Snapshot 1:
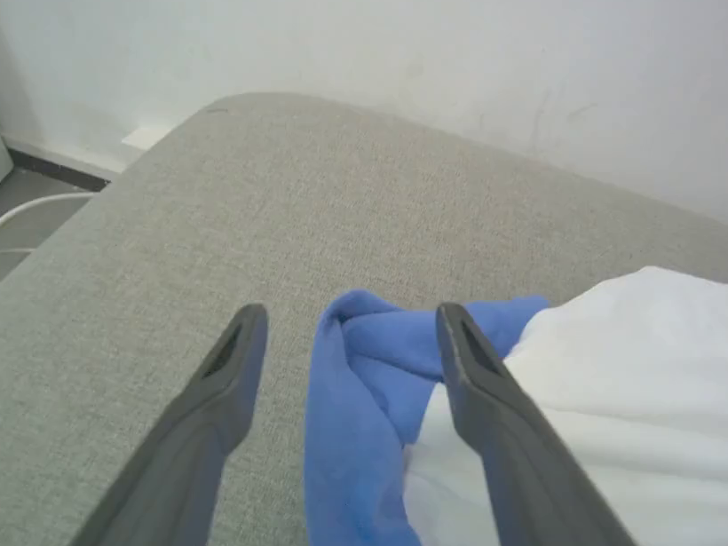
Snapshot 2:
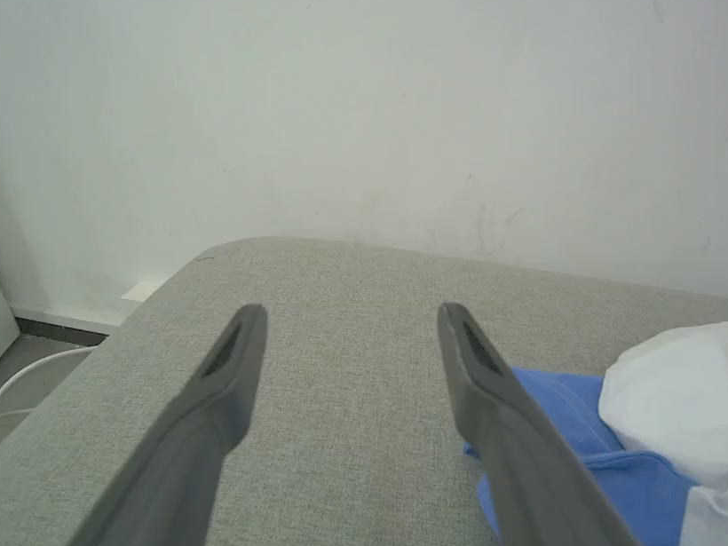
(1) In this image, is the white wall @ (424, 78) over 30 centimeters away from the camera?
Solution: Yes
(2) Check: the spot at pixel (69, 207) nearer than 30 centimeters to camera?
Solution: No
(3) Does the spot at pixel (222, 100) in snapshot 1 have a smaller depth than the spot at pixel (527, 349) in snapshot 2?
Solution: No
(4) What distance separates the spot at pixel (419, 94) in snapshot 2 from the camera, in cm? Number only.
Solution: 47.7
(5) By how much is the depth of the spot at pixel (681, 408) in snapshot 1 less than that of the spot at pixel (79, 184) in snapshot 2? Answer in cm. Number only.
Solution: 47.4
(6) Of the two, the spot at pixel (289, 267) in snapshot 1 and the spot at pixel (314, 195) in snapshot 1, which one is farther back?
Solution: spot at pixel (314, 195) in snapshot 1
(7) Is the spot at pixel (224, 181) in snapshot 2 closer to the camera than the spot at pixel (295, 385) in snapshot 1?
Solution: No
